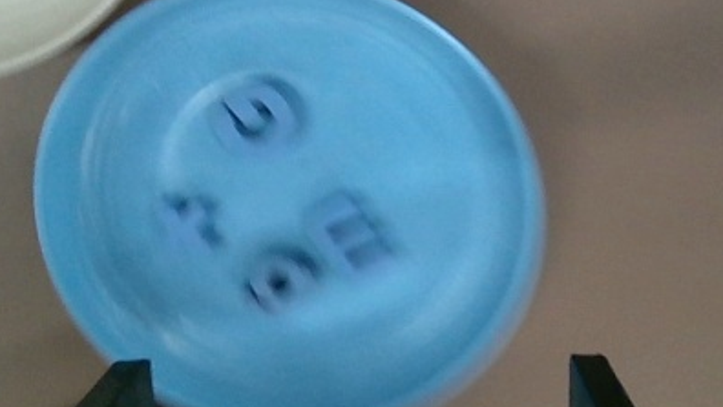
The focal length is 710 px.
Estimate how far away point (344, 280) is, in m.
0.31
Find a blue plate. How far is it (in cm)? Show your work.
Position in the image: (440, 130)
Edge pixels: (35, 206), (543, 206)
Span in the image = 543 − 35 = 508 px
Physical span ≈ 20.2 cm
Depth = focal length × physical span / span in the image = 710 × 20.2 / 508 = 28.2 cm
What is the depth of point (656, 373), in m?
0.33
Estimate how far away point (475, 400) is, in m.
0.34
